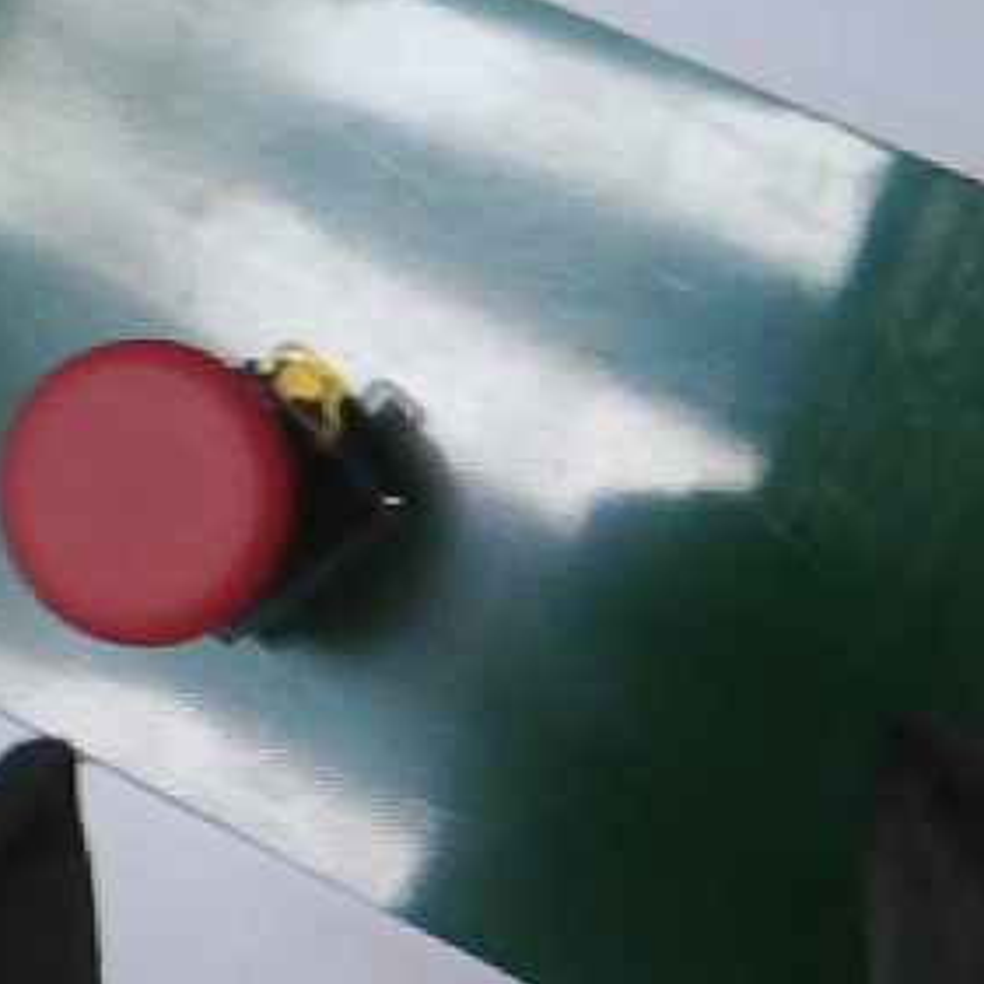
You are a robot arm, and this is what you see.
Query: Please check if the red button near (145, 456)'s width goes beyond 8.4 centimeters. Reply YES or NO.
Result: NO.
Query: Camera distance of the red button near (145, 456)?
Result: ~214 millimeters.
